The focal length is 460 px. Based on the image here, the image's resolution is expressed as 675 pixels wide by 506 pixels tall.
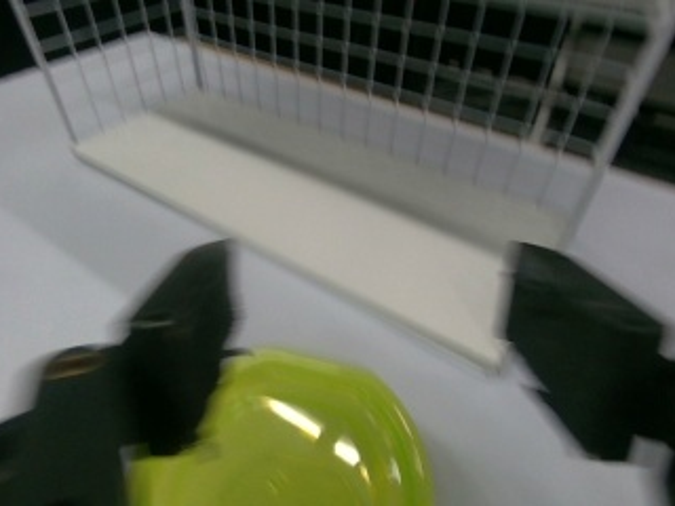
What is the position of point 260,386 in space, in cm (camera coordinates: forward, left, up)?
(18.3, 3.1, -5.4)

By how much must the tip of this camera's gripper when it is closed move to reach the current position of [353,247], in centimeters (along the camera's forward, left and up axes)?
(20.1, -0.5, 1.0)

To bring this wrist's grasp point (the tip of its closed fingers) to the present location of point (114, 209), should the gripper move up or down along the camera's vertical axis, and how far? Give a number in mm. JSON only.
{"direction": "up", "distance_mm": 41}

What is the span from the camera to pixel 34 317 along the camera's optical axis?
279 mm

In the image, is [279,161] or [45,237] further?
[279,161]

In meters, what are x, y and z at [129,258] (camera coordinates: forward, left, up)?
(0.320, 0.147, -0.004)

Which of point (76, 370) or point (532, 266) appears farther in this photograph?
point (532, 266)

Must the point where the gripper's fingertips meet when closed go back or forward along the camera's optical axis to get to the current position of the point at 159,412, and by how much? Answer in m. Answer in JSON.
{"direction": "back", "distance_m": 0.043}

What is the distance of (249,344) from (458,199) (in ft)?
0.641

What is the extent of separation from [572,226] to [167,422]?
31.0 cm

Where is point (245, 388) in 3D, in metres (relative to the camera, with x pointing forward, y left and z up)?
(0.183, 0.037, -0.055)

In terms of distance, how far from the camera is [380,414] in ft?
0.579

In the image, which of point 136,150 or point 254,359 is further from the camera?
point 136,150

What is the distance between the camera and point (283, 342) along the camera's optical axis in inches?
10.68

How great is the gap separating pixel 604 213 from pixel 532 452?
0.217 metres

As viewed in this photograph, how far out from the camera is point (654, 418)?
0.068m

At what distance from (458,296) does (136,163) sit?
0.287 m

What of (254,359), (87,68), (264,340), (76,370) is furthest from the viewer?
(87,68)

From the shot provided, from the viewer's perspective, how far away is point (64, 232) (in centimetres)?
33.7

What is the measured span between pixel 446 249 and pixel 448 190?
0.233 ft

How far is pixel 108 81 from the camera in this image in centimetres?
53.2

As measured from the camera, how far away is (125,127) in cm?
43.2

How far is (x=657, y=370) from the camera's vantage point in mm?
66

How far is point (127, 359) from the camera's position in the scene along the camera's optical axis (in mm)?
67

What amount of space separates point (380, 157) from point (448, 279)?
5.92 inches

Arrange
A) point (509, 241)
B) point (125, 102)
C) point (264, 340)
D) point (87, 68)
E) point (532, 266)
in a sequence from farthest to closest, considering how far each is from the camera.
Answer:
1. point (87, 68)
2. point (125, 102)
3. point (509, 241)
4. point (264, 340)
5. point (532, 266)

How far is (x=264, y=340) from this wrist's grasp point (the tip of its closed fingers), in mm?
174
